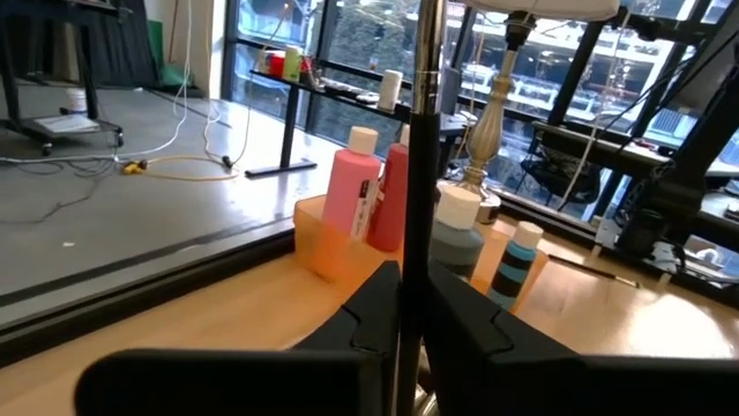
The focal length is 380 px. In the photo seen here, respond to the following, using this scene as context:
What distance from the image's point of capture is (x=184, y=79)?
15.079 ft

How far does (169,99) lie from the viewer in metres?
4.449

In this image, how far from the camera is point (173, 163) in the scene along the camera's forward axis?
281.7 cm

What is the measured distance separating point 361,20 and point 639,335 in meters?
4.071

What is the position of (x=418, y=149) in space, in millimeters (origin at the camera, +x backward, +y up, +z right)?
(-83, 14, 10)

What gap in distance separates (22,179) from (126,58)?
2.736 m

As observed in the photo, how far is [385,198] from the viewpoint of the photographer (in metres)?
0.483

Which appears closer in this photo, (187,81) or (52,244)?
(52,244)

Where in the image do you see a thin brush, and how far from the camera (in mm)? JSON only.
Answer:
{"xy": [418, 173], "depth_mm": 85}

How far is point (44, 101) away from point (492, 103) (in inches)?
153.51

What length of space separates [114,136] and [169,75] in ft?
7.122

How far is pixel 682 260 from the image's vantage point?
2.081 ft

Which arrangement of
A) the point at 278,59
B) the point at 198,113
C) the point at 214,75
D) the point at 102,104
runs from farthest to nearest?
the point at 214,75 > the point at 198,113 > the point at 102,104 > the point at 278,59

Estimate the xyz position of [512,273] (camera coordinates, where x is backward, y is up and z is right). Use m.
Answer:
(-0.425, -0.070, 0.159)

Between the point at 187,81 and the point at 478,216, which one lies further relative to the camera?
the point at 187,81

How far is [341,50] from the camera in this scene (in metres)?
4.085

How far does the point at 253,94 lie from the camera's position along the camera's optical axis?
179.58 inches

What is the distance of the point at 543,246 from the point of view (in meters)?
0.648
